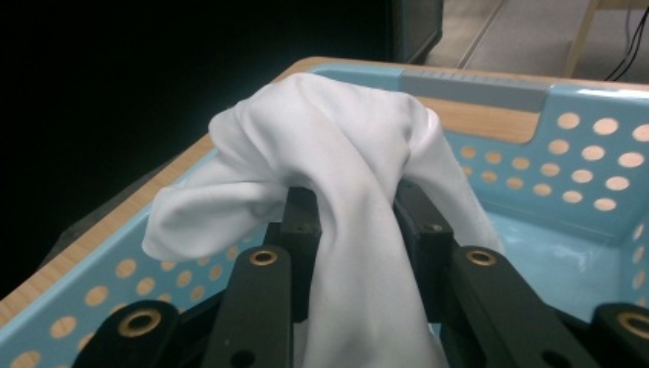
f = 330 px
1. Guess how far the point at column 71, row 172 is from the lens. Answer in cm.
Somewhere near 111.7cm.
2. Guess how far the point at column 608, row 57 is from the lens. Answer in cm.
Somewhere near 144.5cm.
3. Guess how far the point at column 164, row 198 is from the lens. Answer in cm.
Somewhere near 9.1cm.
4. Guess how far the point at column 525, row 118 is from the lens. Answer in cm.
Somewhere near 17.9cm.
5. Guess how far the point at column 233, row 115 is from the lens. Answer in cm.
Somewhere near 9.8cm.
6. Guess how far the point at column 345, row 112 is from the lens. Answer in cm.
Somewhere near 9.3cm.
